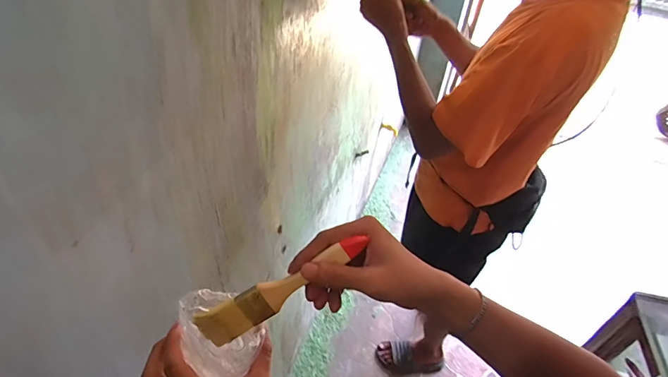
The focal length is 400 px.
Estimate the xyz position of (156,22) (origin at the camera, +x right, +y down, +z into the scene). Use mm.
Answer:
(-163, -151, 368)

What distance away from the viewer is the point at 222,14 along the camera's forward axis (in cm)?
46.1

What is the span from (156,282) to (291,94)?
1.304 ft

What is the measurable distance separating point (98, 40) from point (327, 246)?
0.818ft

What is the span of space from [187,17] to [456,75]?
28.66 inches

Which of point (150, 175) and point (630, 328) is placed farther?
point (630, 328)

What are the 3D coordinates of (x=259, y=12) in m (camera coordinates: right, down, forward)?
(-0.099, -0.235, 0.538)

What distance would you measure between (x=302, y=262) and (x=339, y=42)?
2.201 ft

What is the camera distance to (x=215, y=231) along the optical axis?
0.608 metres

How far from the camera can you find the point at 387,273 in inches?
13.60

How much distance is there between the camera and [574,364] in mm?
389

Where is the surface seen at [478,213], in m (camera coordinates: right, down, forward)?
(0.351, 0.061, 0.974)

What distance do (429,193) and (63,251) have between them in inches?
32.62

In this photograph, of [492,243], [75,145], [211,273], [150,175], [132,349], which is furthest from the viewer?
[492,243]

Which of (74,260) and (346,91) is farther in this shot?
(346,91)

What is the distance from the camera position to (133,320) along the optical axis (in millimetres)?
460

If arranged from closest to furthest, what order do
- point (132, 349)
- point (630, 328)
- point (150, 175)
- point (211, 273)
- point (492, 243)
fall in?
point (150, 175) → point (132, 349) → point (211, 273) → point (630, 328) → point (492, 243)

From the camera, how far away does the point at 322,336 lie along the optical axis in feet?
5.401

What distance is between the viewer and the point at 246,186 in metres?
0.666

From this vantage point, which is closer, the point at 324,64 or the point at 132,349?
the point at 132,349

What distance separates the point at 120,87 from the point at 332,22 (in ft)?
1.902

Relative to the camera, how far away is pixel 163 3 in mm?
370

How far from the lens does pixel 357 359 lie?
1581 millimetres
